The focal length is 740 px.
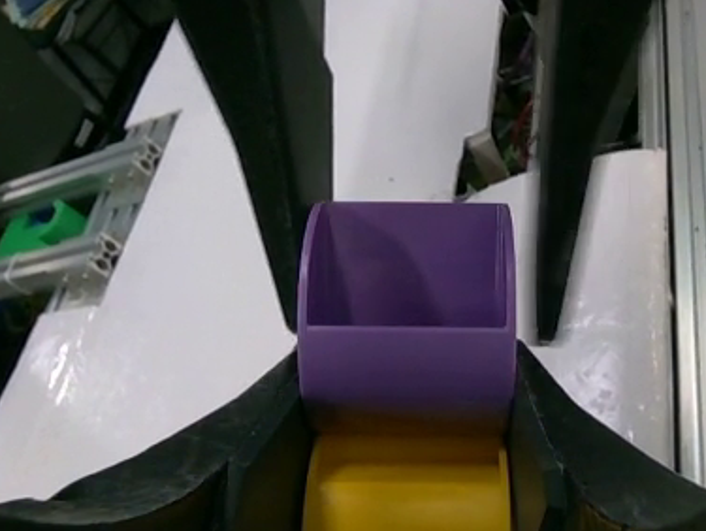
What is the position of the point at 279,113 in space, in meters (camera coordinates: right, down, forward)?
(-0.012, -0.025, 0.121)

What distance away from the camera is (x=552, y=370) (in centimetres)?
39.9

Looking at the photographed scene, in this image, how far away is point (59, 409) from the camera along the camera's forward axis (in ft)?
2.148

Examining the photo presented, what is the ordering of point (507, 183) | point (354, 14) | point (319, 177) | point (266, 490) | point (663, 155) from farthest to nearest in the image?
point (354, 14), point (507, 183), point (663, 155), point (319, 177), point (266, 490)

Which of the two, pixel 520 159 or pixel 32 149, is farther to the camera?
pixel 32 149

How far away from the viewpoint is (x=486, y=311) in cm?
11.9

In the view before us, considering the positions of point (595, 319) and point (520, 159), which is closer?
point (595, 319)

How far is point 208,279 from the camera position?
2.066 ft

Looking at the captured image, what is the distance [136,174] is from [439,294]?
0.701m

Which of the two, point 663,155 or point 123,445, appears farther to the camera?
point 123,445

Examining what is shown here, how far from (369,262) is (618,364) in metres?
0.293

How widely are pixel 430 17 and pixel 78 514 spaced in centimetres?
64.3

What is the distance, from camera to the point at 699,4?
48.9cm

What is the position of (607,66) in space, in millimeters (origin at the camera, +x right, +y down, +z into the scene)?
(38, -30, 108)

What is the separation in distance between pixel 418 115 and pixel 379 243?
484 mm

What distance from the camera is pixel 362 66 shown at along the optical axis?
67.2cm

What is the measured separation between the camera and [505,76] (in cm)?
55.6

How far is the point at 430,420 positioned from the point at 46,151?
7.177 feet

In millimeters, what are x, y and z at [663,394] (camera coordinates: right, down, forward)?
(155, 65, 354)

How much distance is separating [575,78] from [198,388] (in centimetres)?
49.7

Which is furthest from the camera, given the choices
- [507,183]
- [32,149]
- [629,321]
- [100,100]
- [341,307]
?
[100,100]

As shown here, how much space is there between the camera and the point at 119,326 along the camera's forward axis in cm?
66.8

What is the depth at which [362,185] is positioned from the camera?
1.916 ft
